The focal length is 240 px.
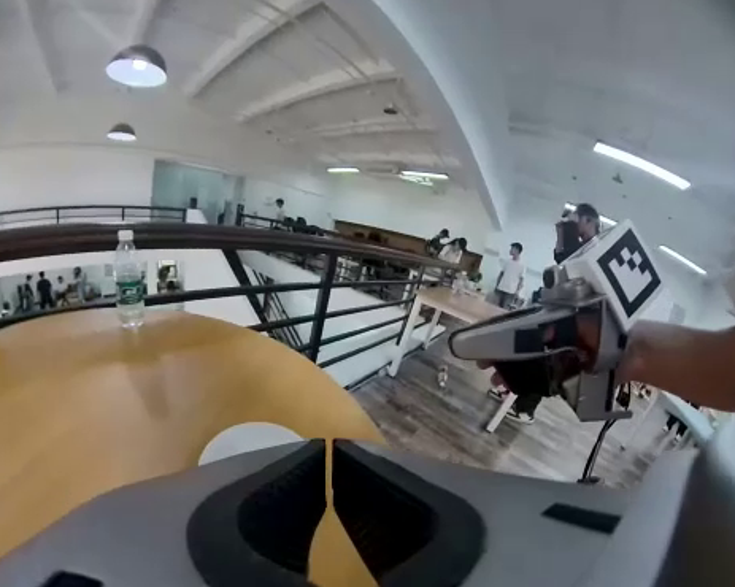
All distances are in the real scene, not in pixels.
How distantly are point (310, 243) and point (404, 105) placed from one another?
14.164 feet

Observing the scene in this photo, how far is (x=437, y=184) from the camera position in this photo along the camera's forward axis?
6342 millimetres

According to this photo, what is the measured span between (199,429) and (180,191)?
725.6cm

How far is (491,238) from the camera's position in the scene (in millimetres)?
5985

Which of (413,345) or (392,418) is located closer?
(392,418)

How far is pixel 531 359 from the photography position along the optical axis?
0.202 m

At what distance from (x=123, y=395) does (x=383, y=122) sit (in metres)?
6.029

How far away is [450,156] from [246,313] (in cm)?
565.9

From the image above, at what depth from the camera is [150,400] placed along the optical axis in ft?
0.860

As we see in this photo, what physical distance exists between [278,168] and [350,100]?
11.845 ft

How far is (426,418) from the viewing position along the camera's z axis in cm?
162.6

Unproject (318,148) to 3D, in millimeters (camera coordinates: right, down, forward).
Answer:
(-1344, -4420, 6622)

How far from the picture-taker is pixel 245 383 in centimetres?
38.9

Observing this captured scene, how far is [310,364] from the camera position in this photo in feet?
1.693

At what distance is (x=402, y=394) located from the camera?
184.1cm

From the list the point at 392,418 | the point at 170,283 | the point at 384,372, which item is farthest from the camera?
the point at 170,283

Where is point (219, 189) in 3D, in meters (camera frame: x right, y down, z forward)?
(-4.140, -3.146, 5.893)

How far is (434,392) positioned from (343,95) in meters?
5.259

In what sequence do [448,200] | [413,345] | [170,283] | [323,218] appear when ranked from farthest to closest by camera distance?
[323,218] > [448,200] > [170,283] > [413,345]

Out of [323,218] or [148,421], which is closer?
[148,421]

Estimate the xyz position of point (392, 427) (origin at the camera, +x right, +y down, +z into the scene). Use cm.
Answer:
(19.0, 87.5, 144.1)

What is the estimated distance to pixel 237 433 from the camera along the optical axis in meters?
0.273
